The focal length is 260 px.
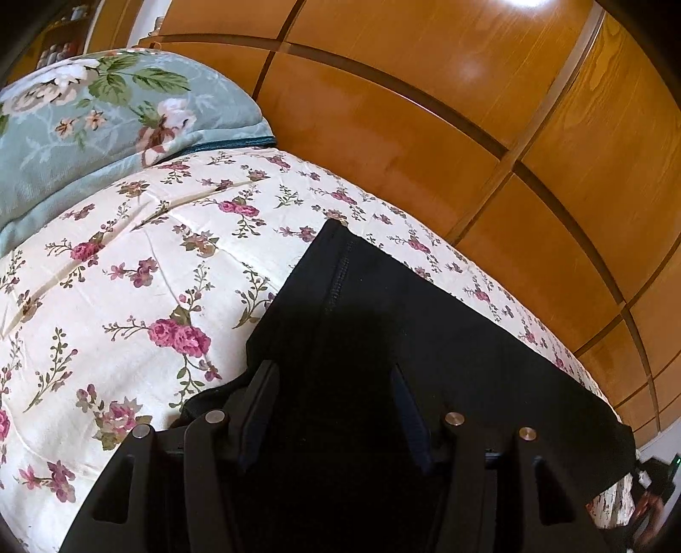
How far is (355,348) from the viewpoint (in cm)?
15.0

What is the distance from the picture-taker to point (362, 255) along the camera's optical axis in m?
0.209

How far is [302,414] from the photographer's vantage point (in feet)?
0.370

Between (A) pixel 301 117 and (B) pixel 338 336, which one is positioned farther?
(A) pixel 301 117

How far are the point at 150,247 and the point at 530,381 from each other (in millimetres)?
346

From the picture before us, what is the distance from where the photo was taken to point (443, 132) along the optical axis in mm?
271

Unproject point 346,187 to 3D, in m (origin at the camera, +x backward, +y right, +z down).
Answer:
(-0.295, 0.015, -0.129)

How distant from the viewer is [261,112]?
324 millimetres

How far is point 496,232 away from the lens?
0.319 meters

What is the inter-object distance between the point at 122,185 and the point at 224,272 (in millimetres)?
129

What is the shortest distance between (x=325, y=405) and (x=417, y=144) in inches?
12.96

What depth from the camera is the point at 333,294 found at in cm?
16.8

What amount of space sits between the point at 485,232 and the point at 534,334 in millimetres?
164

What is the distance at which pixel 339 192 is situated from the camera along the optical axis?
273 millimetres

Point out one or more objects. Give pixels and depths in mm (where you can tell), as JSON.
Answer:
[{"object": "green flowered pillow", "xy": [106, 114]}, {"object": "bed", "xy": [127, 272], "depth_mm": 110}, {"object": "black pants", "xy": [425, 323], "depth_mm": 191}, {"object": "wooden wardrobe", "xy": [425, 106], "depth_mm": 258}]

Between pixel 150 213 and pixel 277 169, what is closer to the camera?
pixel 150 213

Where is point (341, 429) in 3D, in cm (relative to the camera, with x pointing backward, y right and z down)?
(-11.4, 0.4, 6.5)

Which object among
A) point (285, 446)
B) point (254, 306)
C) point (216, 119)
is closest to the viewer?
point (285, 446)
